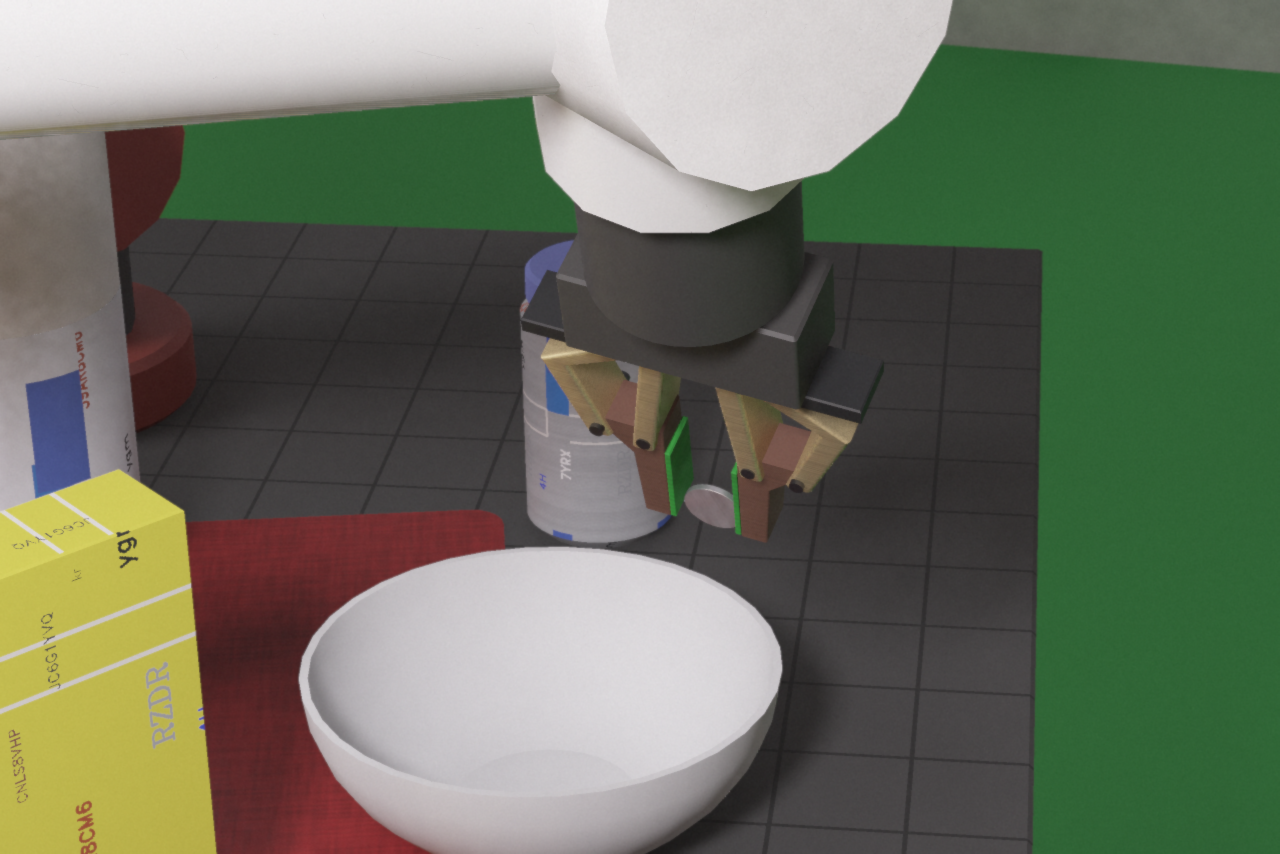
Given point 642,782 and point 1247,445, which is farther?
point 1247,445

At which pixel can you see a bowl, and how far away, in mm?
(541, 700), 1112 mm

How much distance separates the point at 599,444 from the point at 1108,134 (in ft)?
10.205

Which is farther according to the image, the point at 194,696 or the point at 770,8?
the point at 194,696

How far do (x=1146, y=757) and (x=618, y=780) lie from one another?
1.776 metres

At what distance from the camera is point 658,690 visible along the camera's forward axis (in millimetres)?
1102

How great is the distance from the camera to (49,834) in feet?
2.971

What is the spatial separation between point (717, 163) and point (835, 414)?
6.43 inches

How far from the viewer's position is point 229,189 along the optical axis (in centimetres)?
408.4

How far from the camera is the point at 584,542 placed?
4.056 ft

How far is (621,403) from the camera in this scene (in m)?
0.883

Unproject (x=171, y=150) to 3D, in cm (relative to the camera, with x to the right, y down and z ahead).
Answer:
(-20.7, -12.2, 131.4)

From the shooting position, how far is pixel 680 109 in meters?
0.670

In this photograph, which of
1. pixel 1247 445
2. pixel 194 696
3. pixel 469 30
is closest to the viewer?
pixel 469 30

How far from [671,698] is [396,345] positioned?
0.379m

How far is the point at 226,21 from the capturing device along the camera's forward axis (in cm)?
64.3

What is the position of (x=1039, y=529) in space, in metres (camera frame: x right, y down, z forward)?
(0.426, 0.109, 3.178)

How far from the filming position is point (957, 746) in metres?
1.103
